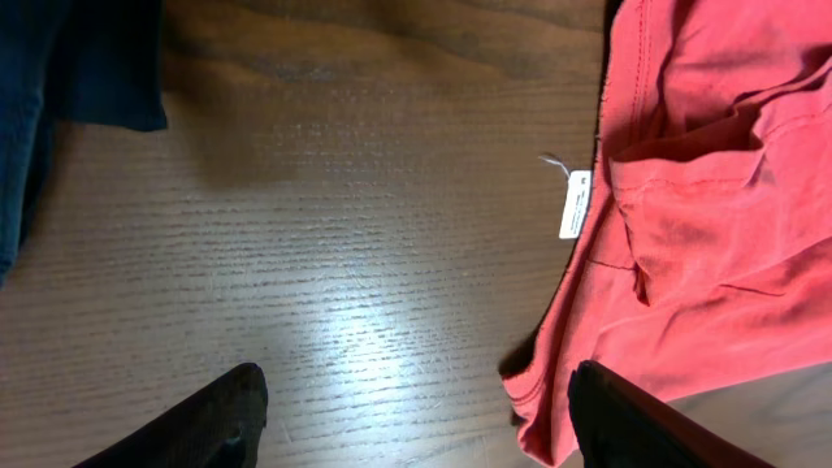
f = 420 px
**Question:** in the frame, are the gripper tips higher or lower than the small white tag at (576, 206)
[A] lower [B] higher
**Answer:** A

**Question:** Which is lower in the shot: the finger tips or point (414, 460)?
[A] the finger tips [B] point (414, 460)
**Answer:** B

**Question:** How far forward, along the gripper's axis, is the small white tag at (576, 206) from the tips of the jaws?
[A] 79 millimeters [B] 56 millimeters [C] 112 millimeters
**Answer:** C

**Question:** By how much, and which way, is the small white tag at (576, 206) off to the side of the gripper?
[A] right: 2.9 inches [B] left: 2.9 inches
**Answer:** A

